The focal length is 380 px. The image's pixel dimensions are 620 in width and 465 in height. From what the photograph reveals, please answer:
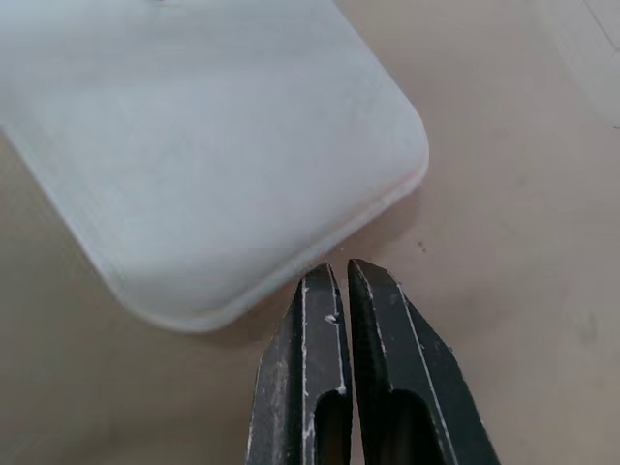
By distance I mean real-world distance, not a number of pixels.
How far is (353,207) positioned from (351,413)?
0.056 meters

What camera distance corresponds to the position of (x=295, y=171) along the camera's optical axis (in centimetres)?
9.9

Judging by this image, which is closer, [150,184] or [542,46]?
[150,184]

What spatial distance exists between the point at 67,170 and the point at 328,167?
6.2 cm

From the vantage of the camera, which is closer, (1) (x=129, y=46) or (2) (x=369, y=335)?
(2) (x=369, y=335)

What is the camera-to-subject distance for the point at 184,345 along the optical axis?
88 mm

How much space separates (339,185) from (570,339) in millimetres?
98

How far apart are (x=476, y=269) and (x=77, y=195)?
116 millimetres

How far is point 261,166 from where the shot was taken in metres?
0.096

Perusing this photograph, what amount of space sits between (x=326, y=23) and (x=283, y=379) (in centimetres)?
10.7

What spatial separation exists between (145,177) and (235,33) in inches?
2.03

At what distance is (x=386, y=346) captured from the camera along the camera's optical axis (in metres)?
0.064

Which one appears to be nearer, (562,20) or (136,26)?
(136,26)

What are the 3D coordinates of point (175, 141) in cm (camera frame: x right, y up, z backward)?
(-3.1, 2.2, -9.2)

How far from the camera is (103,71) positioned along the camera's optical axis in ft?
0.307

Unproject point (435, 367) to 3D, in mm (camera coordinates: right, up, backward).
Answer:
(21, -22, -62)

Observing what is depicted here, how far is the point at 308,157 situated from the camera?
10.2 cm

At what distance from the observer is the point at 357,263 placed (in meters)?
0.081

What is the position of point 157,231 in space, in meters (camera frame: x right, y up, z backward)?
(-0.032, 0.000, -0.084)

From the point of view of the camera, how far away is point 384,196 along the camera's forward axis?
111mm

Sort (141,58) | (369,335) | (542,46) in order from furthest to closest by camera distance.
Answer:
(542,46), (141,58), (369,335)

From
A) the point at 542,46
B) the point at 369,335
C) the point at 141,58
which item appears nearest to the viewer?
the point at 369,335

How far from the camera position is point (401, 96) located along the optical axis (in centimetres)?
12.2
